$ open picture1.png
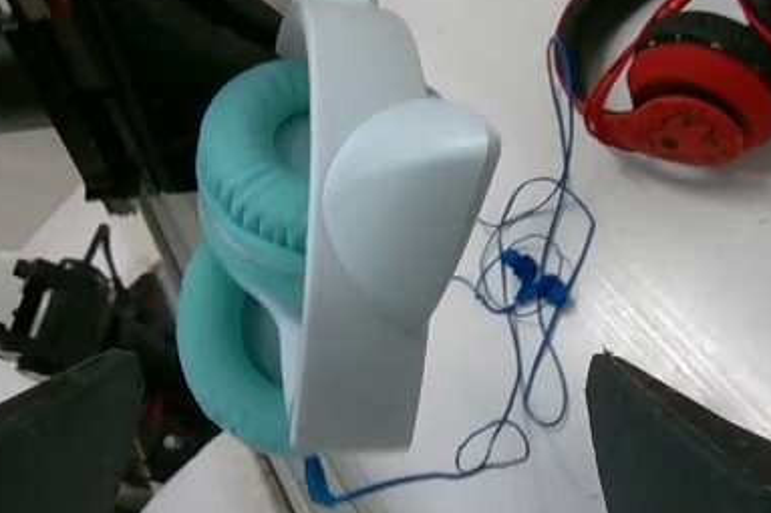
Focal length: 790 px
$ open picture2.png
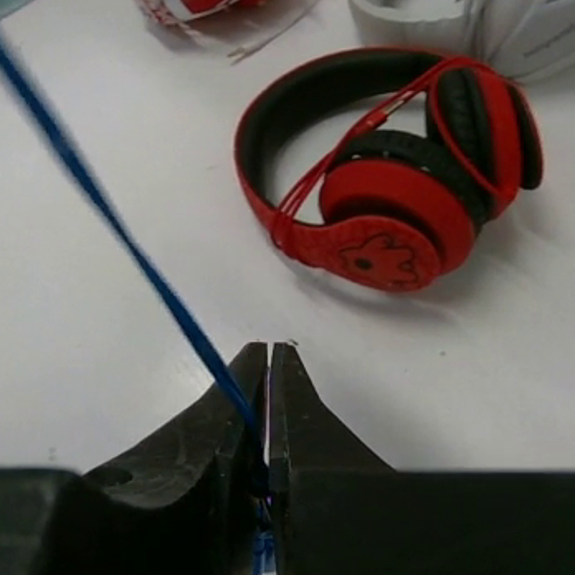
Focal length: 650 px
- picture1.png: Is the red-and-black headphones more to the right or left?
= right
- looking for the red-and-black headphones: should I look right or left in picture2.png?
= right
